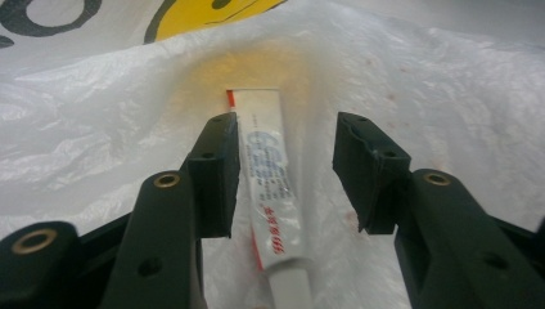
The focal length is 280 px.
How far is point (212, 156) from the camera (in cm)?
8.2
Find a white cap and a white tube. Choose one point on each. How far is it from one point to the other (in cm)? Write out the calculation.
White cap: at (288, 280), depth ≈ 10.2 cm
White tube: at (275, 213), depth ≈ 11.7 cm
Gap across the image ≈ 2.2 cm
Depth gap = 11.7 - 10.2 = 1.5 cm
Straight-line distance = √(gap across the image² + depth gap²) = √(2.2² + 1.5²) = 2.7 cm
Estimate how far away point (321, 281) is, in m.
0.12
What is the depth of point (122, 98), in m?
0.16
